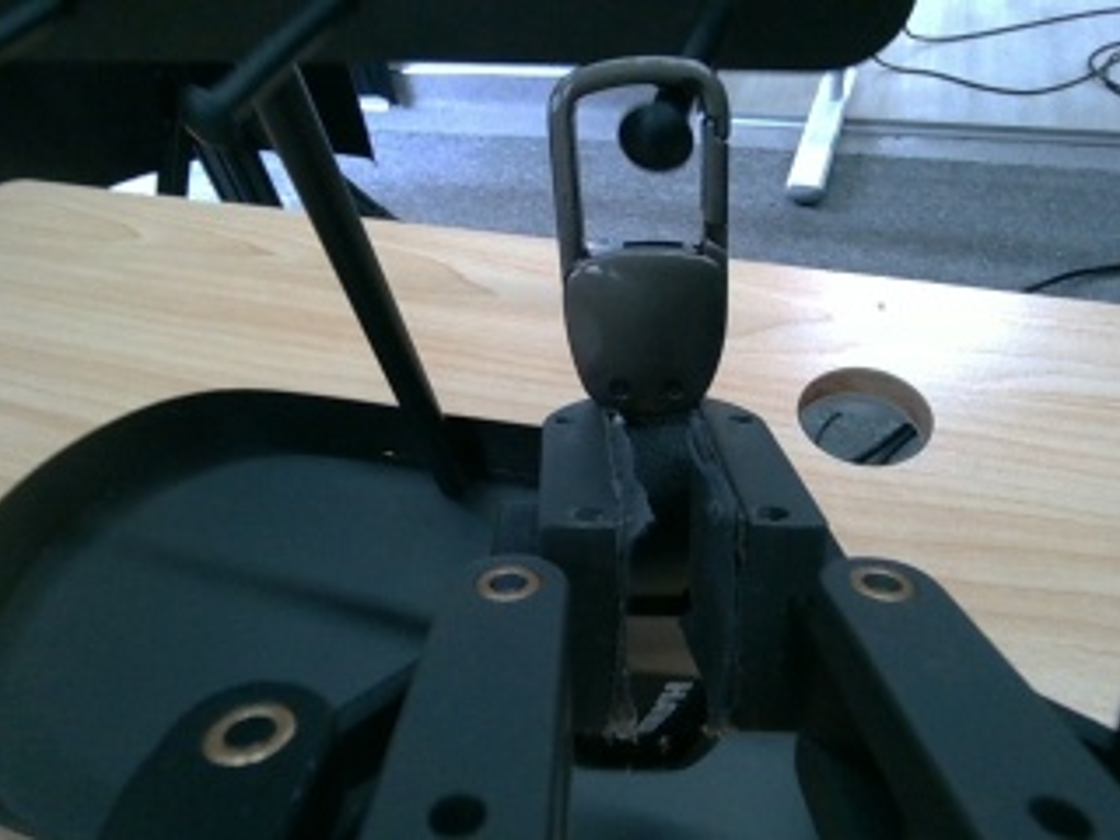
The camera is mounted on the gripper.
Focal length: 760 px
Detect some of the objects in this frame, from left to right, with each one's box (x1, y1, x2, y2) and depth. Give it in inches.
- white desk leg: [784, 66, 854, 206], 56.6 in
- black cable: [850, 420, 917, 466], 11.8 in

